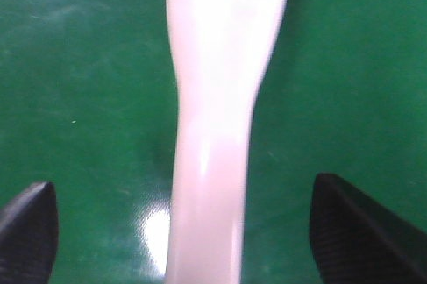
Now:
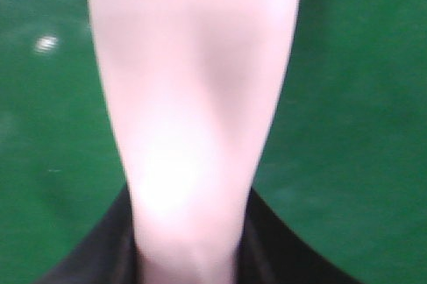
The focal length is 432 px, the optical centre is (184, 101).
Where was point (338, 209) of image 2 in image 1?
[282, 160]
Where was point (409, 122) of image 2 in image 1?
[332, 90]
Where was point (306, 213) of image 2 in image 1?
[258, 164]
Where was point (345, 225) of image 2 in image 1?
[289, 175]
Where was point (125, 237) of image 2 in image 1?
on the gripper
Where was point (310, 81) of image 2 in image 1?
hidden
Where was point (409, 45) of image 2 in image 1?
[328, 31]
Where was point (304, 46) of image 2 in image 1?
hidden
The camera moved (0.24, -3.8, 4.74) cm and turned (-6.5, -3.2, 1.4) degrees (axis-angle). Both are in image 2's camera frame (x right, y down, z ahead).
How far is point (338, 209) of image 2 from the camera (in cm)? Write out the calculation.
Match in image 1: (282, 160)
Lens distortion: small
Without the rotation = (282, 160) rotated by (6.5, 3.2, -1.4) degrees = (308, 108)
Shift in y = 108 - 209 = -101 px
Pixels from centre = 108 - 101 = 7 px
Depth = (focal length * move down - pixels from centre * move ahead) / shift = (432 * (-3.8) - 7 * 4.74) / (-101) = (-1641.6 - 33.18) / (-101) = -1674.78 / (-101) = 16.6 cm
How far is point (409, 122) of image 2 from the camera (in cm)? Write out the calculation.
Match in image 1: (332, 90)
Lens distortion: small
Without the rotation = (332, 90) rotated by (6.5, 3.2, -1.4) degrees = (360, 36)
Shift in y = 36 - 122 = -86 px
Pixels from centre = 36 - 101 = -65 px
Depth = (focal length * move down - pixels from centre * move ahead) / shift = (432 * (-3.8) - (-65) * 4.74) / (-86) = (-1641.6 - (-308.1)) / (-86) = -1333.5 / (-86) = 15.5 cm
